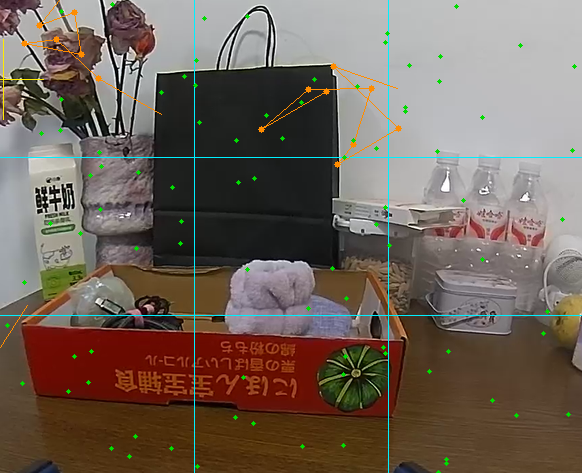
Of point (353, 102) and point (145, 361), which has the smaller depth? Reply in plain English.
Point (145, 361) sits closer.
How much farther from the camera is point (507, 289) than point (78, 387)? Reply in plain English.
Around 206 millimetres, I think.
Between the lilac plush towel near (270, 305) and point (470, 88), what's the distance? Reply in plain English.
Best guess: 505 millimetres.
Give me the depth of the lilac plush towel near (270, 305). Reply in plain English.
It's about 387 millimetres away.
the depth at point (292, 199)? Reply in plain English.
Depth: 663 millimetres.
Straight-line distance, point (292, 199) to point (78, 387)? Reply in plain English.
Roughly 368 millimetres in a straight line.
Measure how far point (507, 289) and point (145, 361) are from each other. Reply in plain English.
About 453 millimetres, straight-line.
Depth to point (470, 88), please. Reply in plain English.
It's 699 millimetres away.
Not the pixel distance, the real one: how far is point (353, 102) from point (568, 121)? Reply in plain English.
roughly 331 millimetres
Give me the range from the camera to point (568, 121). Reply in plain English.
About 673 millimetres from the camera.
